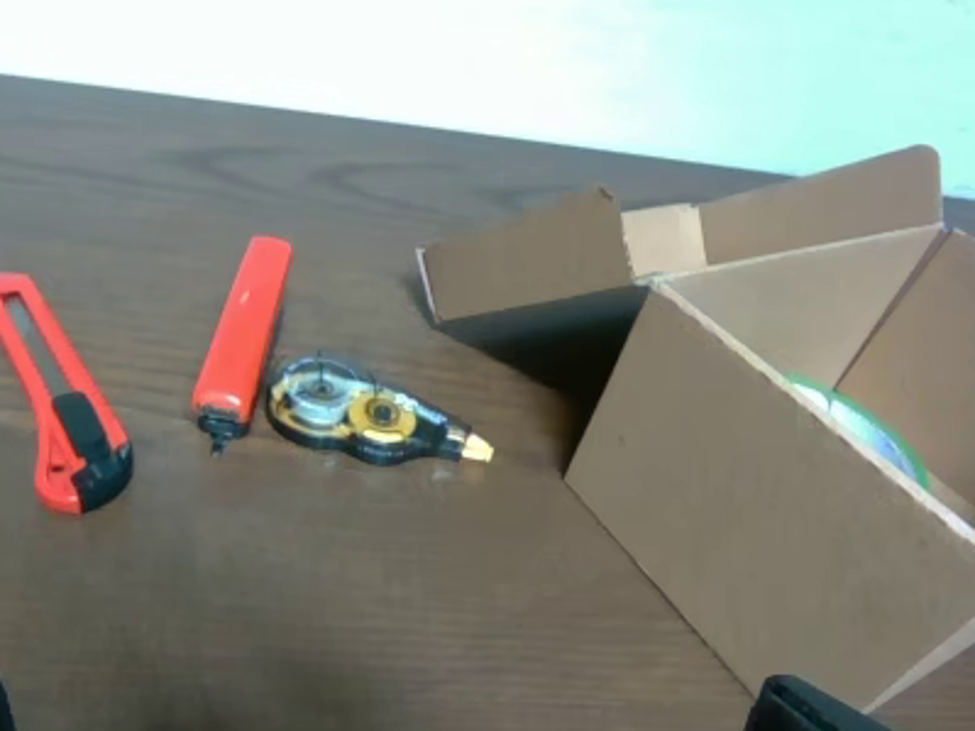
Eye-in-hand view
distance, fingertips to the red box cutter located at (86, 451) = 22.1 cm
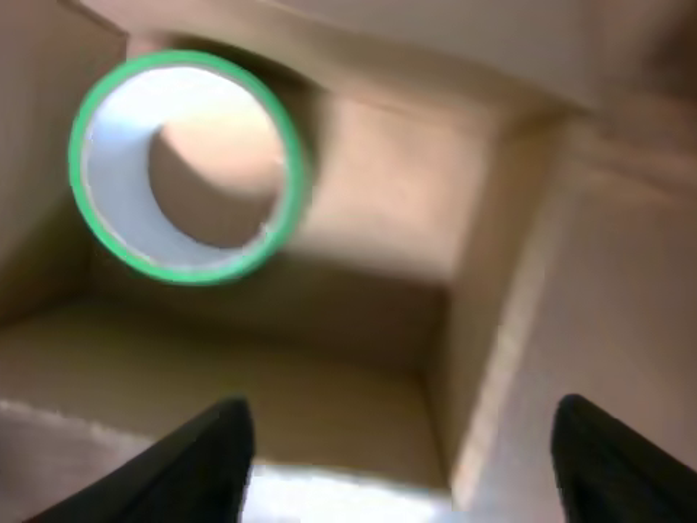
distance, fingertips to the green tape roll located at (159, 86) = 18.0 cm
